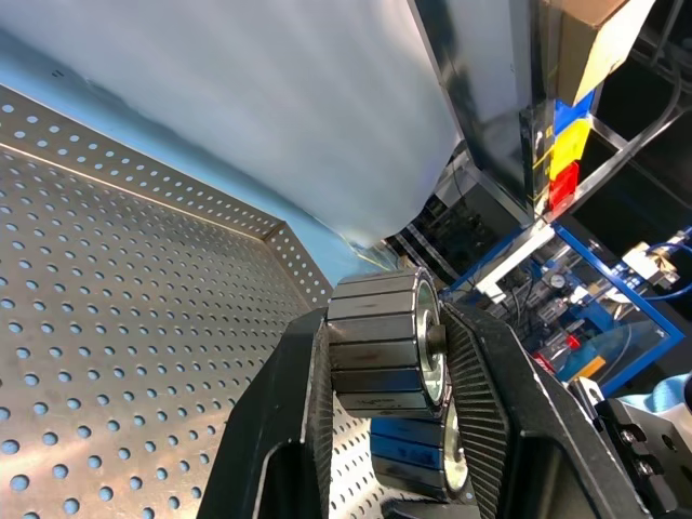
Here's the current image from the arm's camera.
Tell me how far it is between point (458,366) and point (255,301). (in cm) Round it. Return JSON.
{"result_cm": 38}

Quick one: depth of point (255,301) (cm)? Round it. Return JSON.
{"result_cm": 45}

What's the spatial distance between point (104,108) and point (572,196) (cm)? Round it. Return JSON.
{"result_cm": 130}

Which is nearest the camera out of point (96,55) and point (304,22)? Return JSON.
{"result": "point (96,55)"}

